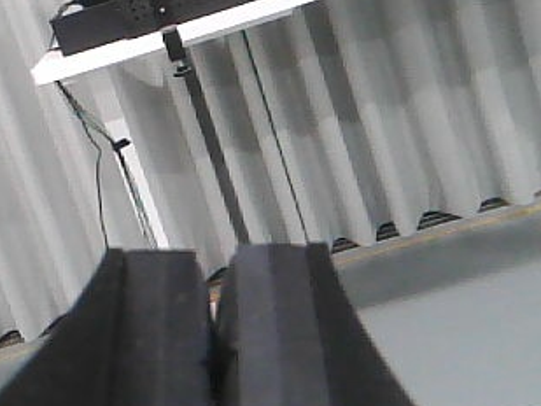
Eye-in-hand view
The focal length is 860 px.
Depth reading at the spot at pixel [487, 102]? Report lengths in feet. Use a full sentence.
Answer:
The camera sees the spot at pixel [487, 102] at a depth of 7.3 feet.
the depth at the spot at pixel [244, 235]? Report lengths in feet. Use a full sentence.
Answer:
The estimated depth of the spot at pixel [244, 235] from the camera is 7.3 feet.
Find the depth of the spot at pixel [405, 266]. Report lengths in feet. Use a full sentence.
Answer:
From where the picture was taken, the spot at pixel [405, 266] is about 7.3 feet away.
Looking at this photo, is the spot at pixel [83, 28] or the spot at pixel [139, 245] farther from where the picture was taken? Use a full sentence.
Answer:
Comparing the spot at pixel [139, 245] and the spot at pixel [83, 28], the more distant object is the spot at pixel [139, 245].
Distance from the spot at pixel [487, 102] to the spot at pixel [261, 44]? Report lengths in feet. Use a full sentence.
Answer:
Measured point to point, the spot at pixel [261, 44] and the spot at pixel [487, 102] are 1.9 feet apart.
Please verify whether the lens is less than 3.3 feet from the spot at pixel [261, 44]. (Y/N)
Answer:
N
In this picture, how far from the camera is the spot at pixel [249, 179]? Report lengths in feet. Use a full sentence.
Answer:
The spot at pixel [249, 179] appears at a camera distance of 7.4 feet.
